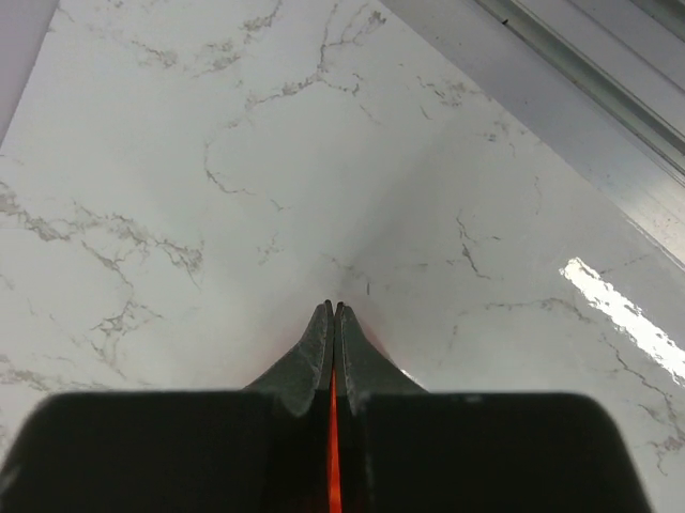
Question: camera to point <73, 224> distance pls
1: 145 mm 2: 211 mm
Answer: 2

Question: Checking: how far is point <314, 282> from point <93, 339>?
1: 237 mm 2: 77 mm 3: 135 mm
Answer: 3

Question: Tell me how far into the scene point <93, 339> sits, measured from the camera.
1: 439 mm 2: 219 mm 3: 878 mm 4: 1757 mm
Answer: 2

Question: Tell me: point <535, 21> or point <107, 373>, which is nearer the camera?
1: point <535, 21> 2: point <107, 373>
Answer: 1

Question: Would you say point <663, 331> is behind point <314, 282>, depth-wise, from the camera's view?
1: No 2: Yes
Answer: 1

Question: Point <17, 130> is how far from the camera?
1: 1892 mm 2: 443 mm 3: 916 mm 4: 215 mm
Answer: 4

